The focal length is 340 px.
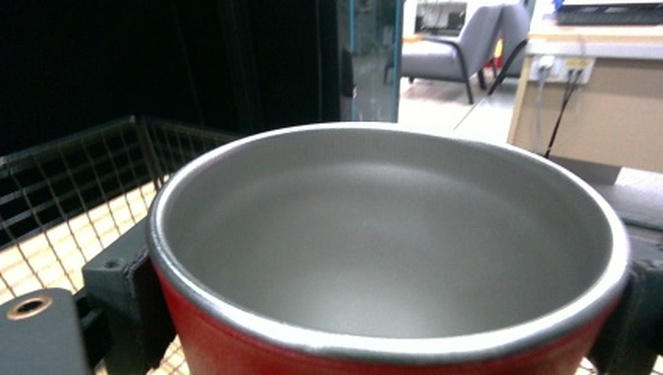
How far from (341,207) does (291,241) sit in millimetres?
26

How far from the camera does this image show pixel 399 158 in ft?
0.46

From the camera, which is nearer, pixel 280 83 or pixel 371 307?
pixel 371 307

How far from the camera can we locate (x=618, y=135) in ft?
3.68

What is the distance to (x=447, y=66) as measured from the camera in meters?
2.81

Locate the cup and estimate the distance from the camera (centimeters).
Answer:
(391, 258), 14.1 centimeters

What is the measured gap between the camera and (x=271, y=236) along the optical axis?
0.417 ft

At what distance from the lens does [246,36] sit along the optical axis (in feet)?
4.03

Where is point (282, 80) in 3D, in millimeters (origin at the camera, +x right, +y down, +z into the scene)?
(-182, -400, 1274)

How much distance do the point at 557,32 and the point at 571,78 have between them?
17.0 centimetres

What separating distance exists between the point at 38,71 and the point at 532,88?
1468 mm

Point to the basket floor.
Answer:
[49, 252]

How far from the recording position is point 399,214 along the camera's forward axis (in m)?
0.14

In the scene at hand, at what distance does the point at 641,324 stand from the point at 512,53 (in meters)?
3.24

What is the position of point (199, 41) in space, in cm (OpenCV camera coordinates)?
(-46.5, -51.7, 119.8)

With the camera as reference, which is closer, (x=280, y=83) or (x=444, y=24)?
(x=280, y=83)

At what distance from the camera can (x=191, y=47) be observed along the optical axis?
1.18 m

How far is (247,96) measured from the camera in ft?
4.27

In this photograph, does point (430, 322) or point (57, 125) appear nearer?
point (430, 322)
